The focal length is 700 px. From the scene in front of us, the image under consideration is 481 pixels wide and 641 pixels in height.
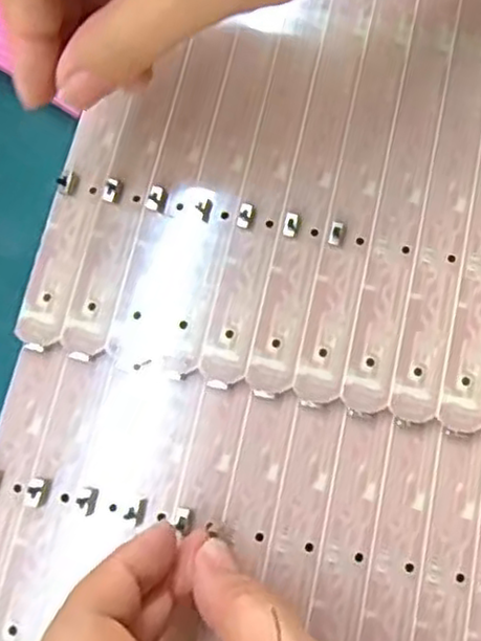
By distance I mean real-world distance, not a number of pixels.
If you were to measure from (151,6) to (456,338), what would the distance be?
15.0 centimetres

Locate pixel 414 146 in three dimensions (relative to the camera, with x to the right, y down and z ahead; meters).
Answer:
(0.066, -0.067, 0.256)

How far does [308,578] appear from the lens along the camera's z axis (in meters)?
0.25

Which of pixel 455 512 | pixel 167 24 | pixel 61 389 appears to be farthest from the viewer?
pixel 61 389

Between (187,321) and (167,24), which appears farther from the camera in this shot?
(187,321)

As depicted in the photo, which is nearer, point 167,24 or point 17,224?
point 167,24

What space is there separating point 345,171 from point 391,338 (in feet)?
0.21

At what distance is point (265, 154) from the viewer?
26.6cm

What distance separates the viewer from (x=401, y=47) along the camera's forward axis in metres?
0.26

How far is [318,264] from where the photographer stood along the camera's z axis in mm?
257

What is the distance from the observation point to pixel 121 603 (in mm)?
205

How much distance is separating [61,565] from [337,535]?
0.09 meters

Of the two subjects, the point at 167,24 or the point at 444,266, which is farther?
the point at 444,266

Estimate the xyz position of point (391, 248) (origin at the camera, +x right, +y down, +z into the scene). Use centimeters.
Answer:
(5.6, -2.7, 25.3)

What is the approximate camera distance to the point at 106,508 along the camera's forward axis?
0.867ft

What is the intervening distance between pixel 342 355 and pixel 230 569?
0.08 meters

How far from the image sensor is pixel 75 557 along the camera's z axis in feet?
0.86

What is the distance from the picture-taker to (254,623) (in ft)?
0.69

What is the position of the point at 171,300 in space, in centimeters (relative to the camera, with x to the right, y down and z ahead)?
(-2.4, -0.9, 26.5)

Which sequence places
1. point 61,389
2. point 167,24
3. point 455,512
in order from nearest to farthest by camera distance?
point 167,24 → point 455,512 → point 61,389

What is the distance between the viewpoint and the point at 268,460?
257 millimetres
